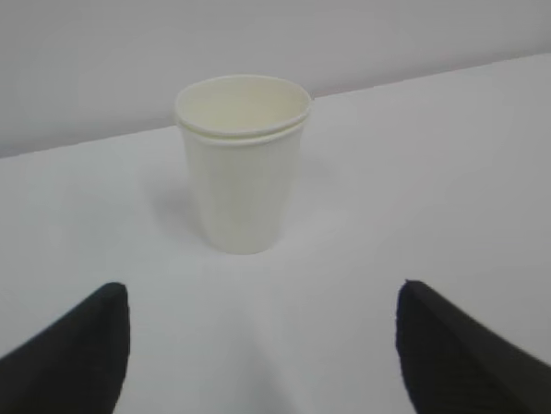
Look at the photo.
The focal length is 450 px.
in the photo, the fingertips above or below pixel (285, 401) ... above
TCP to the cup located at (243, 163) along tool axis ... 0.114 metres
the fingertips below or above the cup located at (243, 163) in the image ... below
